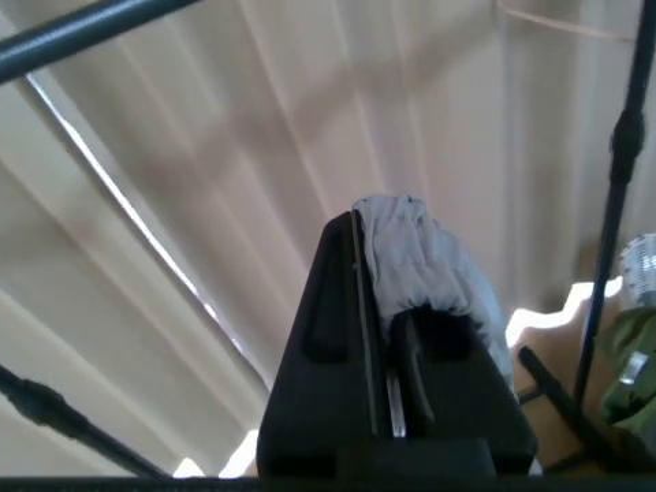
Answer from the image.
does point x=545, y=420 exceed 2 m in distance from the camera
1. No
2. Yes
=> 1. No
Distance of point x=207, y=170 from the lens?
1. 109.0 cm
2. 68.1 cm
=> 2. 68.1 cm
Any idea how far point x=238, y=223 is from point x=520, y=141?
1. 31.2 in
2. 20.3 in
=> 2. 20.3 in
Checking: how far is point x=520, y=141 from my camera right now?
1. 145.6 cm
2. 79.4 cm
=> 2. 79.4 cm
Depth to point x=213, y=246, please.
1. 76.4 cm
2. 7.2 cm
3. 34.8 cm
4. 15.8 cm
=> 1. 76.4 cm
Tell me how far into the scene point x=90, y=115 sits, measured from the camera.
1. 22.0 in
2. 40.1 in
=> 1. 22.0 in
